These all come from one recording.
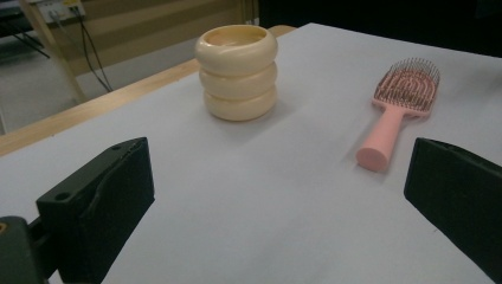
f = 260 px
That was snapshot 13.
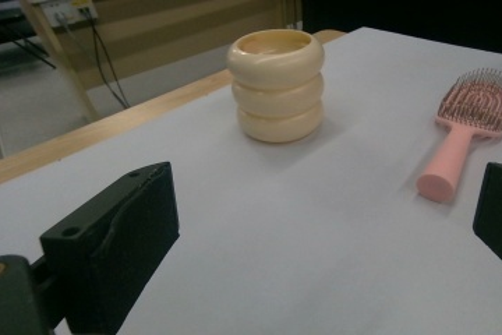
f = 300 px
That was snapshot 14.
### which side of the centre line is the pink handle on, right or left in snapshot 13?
Right.

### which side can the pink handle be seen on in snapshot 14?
Right.

